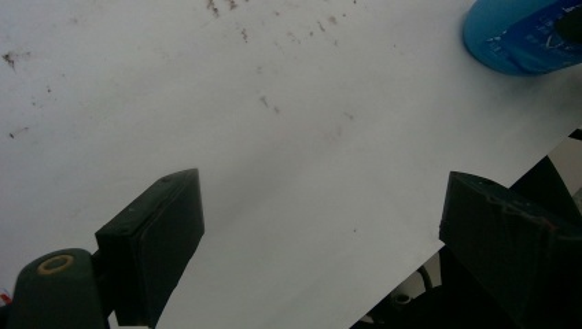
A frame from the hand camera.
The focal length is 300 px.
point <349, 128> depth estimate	209 mm.
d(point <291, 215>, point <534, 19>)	194 mm.
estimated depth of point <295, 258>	200 mm.
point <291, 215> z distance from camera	200 mm.
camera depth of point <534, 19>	182 mm.
